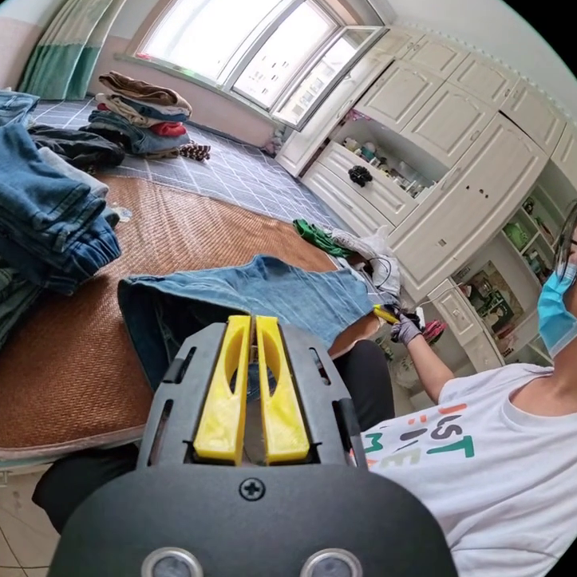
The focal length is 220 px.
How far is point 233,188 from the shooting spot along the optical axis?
4.987ft

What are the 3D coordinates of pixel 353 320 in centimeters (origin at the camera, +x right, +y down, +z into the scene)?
(35.1, 16.4, 116.9)

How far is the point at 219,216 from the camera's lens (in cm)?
102.5

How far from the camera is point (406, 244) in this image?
242.9 cm

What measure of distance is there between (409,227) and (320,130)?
1.961 metres

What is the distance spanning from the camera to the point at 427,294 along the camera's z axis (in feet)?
7.427

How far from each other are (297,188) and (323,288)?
2.417 metres

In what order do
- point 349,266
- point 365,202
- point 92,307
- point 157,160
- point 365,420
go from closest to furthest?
point 92,307, point 365,420, point 157,160, point 349,266, point 365,202

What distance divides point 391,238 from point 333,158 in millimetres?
1469

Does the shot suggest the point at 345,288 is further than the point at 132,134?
Yes

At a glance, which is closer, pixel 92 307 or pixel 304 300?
pixel 92 307

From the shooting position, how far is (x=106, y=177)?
663mm

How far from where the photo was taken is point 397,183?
256.3 centimetres

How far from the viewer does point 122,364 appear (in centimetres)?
32.1

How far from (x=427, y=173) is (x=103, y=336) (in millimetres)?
3701

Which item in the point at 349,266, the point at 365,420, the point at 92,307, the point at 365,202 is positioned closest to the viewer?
the point at 92,307

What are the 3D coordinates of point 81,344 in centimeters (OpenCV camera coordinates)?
(-36.8, 9.0, 28.0)

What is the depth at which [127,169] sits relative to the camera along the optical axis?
2.611ft

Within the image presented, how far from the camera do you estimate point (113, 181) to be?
67.7 cm

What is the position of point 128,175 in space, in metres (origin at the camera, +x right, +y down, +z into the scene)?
(-0.681, -0.525, 0.764)

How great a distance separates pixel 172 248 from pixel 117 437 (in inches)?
21.65

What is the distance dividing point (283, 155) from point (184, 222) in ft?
11.141

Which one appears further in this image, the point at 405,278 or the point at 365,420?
the point at 405,278
